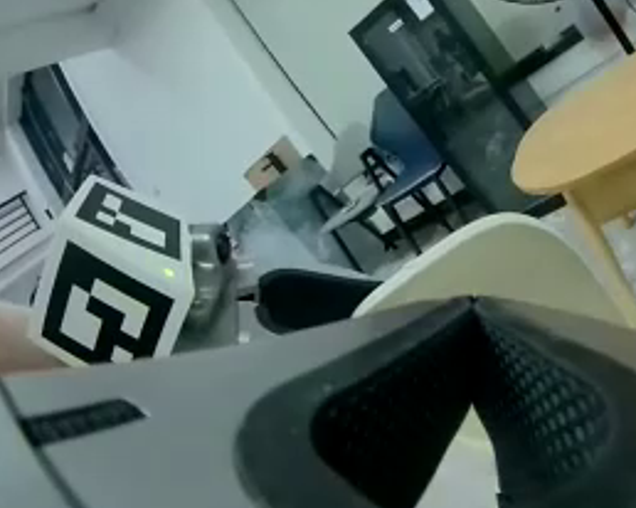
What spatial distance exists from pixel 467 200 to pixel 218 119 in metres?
1.863

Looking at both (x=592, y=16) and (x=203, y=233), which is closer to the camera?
(x=203, y=233)

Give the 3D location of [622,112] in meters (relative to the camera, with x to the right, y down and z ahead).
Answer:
(0.522, -0.223, 0.470)

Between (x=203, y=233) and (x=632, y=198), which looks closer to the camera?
(x=203, y=233)

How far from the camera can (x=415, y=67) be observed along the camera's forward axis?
1.191 m

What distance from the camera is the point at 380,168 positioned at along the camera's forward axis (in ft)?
6.262

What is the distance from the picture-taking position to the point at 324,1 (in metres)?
1.929

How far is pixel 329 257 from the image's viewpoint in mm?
2265

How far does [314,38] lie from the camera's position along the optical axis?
6.966 ft

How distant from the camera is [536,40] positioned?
4.602ft

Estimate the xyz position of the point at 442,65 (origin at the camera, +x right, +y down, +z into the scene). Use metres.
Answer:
(0.397, -0.640, 1.127)

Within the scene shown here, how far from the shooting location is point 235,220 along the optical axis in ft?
7.798

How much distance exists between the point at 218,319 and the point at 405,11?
1.244m

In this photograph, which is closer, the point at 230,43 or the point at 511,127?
the point at 511,127

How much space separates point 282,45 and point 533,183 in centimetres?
221.1

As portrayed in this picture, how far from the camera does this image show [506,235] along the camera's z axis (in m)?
0.247

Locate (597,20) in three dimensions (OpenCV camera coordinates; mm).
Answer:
(1090, -914, 1006)

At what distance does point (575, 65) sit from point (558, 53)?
0.549 ft

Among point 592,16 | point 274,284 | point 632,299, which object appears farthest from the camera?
point 592,16

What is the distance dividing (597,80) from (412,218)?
1.680 metres

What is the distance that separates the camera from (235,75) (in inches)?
94.67

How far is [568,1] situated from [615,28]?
0.320m

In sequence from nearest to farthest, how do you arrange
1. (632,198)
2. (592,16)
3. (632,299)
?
(632,198) → (632,299) → (592,16)
